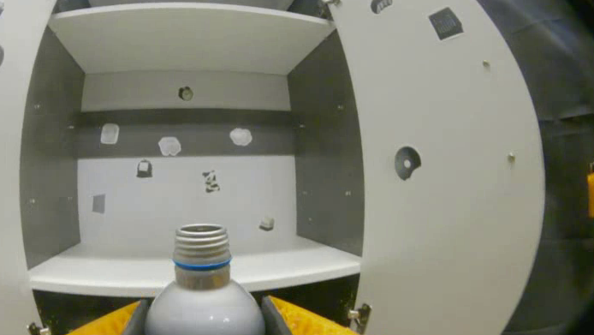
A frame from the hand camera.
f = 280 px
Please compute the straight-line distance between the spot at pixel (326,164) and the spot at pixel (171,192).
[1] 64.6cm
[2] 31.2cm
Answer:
2
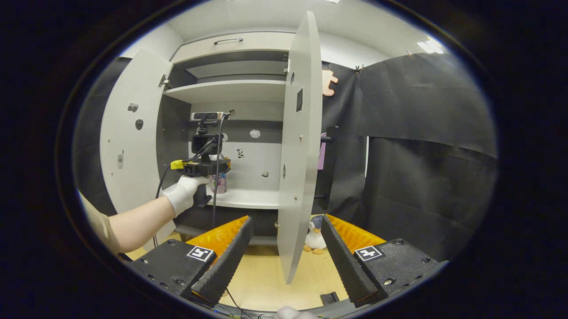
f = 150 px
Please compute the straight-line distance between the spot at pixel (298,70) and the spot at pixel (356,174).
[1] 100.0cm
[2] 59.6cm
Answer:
1
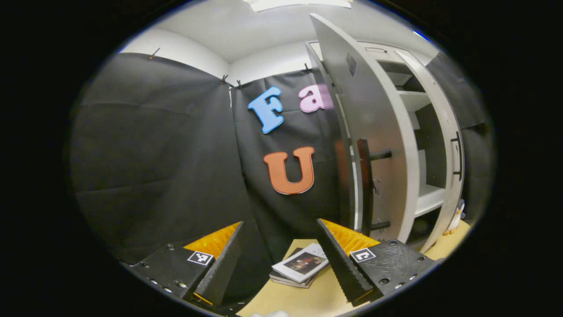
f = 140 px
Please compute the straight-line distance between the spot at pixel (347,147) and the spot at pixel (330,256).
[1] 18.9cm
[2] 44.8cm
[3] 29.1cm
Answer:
3
